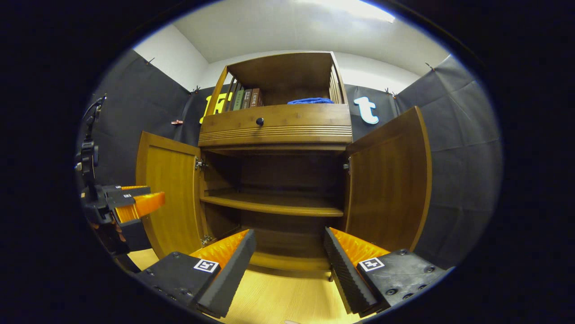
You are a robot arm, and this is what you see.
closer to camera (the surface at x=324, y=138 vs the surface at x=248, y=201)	The surface at x=324, y=138.
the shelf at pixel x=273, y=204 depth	51.4 centimeters.
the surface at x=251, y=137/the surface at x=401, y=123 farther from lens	The surface at x=251, y=137.
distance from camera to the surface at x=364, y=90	100.8 centimeters.
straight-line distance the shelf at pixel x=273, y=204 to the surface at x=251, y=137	28.4 centimeters.
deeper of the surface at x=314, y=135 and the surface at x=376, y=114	The surface at x=376, y=114.
